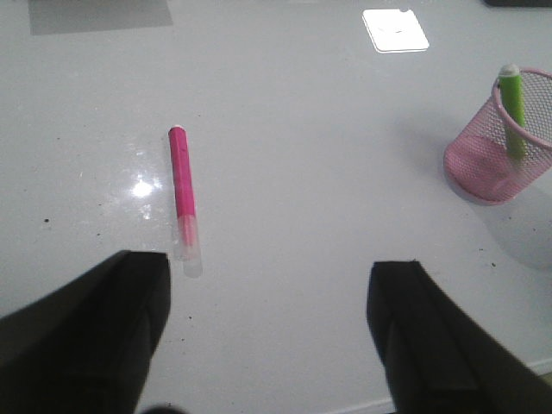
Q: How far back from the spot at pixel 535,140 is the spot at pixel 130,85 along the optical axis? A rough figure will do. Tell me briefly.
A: by 106 mm
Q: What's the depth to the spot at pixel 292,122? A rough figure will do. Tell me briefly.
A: About 440 mm.
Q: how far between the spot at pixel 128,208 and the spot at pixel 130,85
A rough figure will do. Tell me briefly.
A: ~143 mm
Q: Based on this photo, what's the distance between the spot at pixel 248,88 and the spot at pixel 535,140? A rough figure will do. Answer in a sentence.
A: That's roughly 271 mm.
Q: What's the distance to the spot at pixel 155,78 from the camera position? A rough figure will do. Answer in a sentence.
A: It's about 447 mm away.
